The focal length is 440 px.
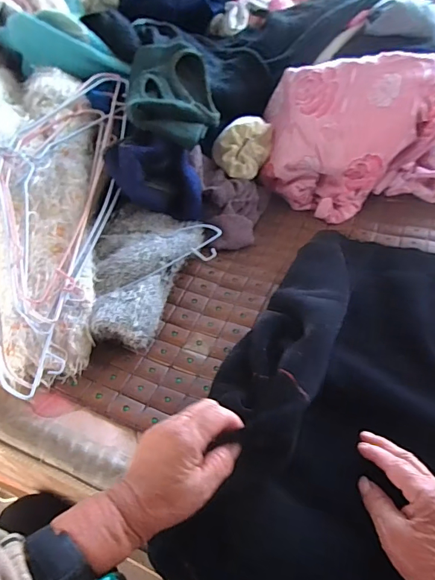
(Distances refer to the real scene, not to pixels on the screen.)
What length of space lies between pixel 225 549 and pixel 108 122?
0.600m

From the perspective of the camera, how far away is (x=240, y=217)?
2.322 feet

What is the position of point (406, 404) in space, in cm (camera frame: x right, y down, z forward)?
(21.2, 13.3, 50.7)

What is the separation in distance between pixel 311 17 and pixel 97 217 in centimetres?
58.5

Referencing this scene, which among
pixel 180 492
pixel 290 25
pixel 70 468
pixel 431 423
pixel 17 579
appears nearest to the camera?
pixel 17 579

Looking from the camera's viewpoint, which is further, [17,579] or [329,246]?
[329,246]

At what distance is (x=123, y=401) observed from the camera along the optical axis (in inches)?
19.92

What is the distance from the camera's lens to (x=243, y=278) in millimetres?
656

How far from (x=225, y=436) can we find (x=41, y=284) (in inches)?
12.28

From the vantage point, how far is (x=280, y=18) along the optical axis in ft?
2.948

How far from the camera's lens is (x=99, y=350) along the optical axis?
0.559 meters

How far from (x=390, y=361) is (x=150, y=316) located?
297 millimetres

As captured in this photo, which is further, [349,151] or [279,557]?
[349,151]

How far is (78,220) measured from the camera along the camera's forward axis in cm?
58.8

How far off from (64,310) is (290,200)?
1.430 feet

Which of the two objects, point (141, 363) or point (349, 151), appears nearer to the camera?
point (141, 363)

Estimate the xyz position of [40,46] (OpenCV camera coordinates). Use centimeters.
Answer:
(-27.7, -36.9, 70.5)

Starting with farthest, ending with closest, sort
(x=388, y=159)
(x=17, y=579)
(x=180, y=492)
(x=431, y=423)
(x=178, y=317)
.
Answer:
1. (x=388, y=159)
2. (x=178, y=317)
3. (x=431, y=423)
4. (x=180, y=492)
5. (x=17, y=579)

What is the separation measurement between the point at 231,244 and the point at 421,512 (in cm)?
45.4

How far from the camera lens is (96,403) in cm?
50.1

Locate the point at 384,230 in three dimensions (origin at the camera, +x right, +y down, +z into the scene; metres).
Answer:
(0.261, -0.088, 0.745)

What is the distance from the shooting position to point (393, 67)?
27.65 inches

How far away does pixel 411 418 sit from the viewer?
0.498 metres
